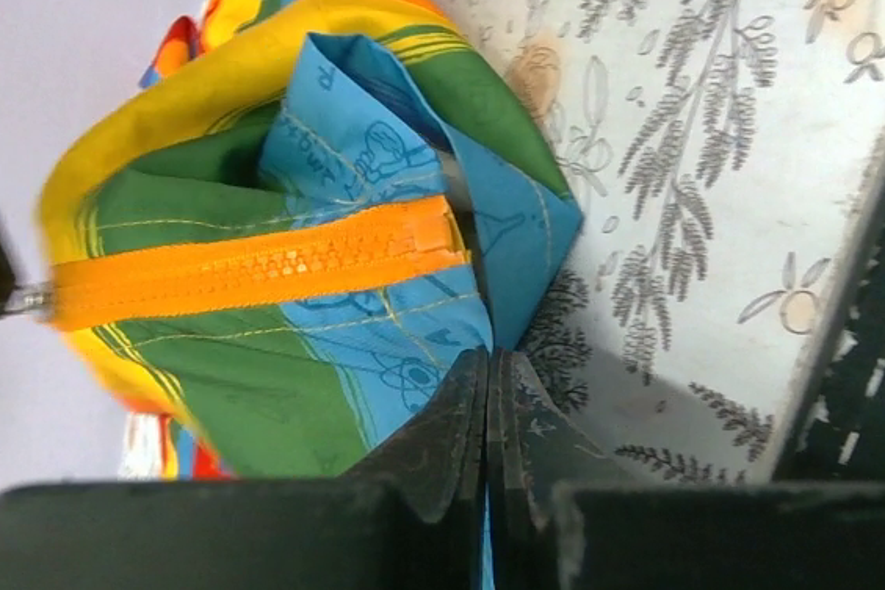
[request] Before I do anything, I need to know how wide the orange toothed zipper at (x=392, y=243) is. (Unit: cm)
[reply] Roughly 1.6 cm
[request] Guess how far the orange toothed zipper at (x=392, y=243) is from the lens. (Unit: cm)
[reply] Roughly 15.0 cm
